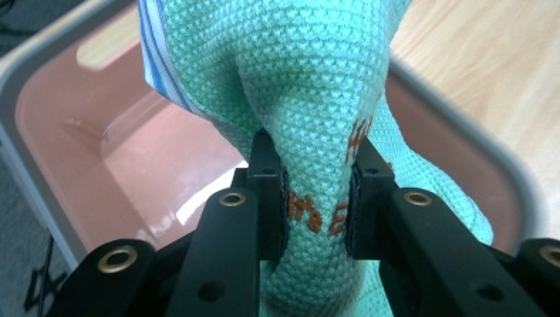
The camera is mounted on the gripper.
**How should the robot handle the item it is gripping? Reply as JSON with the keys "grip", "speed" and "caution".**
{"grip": "firm enough that the fabric does not slip", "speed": "slow and steady", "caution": "keep loose folds from catching on the bin's rim"}

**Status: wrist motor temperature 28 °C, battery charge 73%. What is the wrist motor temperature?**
The wrist motor temperature is 28 °C.

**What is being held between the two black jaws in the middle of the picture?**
It is a turquoise textured cloth with some brown stitching on it.

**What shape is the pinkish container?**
Rectangular with rounded corners

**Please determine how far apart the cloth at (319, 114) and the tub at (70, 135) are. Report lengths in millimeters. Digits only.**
232

